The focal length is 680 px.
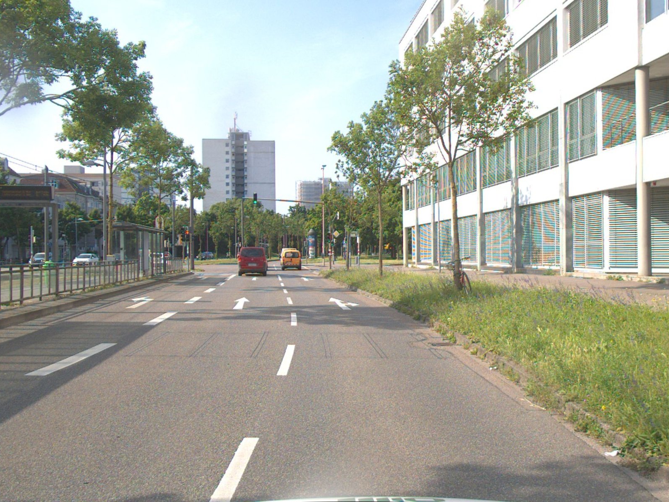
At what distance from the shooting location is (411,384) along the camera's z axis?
807 cm

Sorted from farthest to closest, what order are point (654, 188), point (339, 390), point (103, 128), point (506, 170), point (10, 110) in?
point (506, 170)
point (654, 188)
point (103, 128)
point (10, 110)
point (339, 390)

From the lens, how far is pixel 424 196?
50577 millimetres

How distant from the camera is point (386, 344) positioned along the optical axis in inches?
467

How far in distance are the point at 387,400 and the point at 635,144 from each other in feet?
57.4

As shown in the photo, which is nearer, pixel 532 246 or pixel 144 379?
pixel 144 379

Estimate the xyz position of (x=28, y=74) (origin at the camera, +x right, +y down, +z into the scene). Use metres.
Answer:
(-7.51, -4.12, 16.77)

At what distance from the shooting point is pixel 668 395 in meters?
5.97

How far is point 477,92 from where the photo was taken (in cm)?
1757

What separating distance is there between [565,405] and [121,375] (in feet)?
17.4

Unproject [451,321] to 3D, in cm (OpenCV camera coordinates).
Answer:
(230, 132, 1319)

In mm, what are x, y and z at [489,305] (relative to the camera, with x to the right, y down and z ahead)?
(3242, 1076, 14021)

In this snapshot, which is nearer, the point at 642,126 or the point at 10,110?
the point at 10,110

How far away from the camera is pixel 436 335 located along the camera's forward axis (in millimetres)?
13127

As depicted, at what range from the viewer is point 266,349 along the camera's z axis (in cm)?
1110

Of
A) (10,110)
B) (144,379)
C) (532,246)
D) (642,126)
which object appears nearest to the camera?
(144,379)

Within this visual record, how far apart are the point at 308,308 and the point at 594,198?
13.8 metres

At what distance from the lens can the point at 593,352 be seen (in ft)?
25.9

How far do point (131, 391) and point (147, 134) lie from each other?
22420 mm

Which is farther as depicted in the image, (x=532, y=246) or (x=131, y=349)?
(x=532, y=246)

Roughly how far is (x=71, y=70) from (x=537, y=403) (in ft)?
40.7

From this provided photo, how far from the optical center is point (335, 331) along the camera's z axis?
13617 mm

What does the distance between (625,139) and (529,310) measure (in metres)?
15.9
